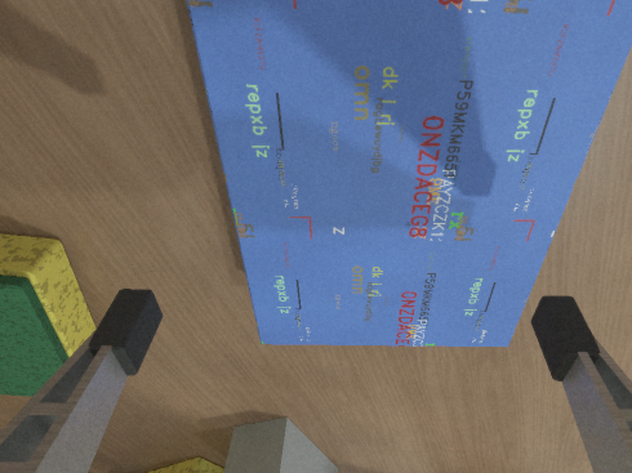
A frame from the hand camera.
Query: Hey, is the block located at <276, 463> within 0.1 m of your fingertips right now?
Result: No.
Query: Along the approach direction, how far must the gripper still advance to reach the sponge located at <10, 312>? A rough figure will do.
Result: 0.04 m.
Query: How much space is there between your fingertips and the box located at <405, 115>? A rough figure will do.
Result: 0.05 m.
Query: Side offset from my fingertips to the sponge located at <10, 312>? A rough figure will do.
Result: Left by 0.14 m.
